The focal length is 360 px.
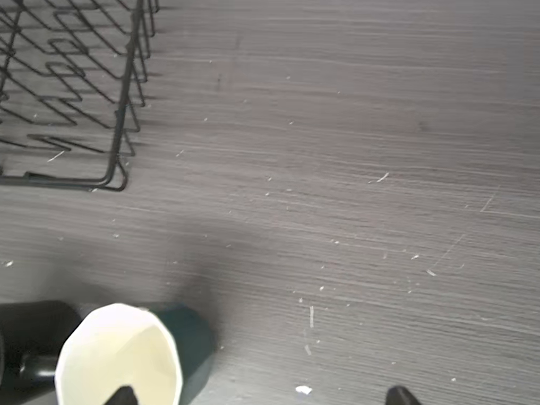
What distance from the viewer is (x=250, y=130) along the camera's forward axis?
1.188ft

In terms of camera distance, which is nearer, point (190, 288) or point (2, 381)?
point (2, 381)

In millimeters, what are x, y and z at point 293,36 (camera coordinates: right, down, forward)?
(24, -164, 377)

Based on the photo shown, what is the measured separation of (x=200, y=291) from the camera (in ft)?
1.108

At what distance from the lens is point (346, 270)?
322mm

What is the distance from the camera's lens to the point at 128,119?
1.257 feet

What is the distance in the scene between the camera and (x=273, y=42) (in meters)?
0.378

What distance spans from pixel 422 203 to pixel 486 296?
88 millimetres

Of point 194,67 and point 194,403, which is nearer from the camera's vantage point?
point 194,403

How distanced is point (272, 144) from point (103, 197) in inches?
7.21

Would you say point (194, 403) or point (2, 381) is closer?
point (2, 381)

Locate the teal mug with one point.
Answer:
(128, 363)

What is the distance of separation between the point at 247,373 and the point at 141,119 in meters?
0.262

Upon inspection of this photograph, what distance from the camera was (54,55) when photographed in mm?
408

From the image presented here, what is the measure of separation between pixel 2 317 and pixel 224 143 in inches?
9.00

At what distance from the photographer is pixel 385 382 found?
0.987ft

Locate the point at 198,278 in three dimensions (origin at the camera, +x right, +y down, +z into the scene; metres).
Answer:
(-0.069, 0.068, 0.340)

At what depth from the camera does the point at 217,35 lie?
0.389 meters
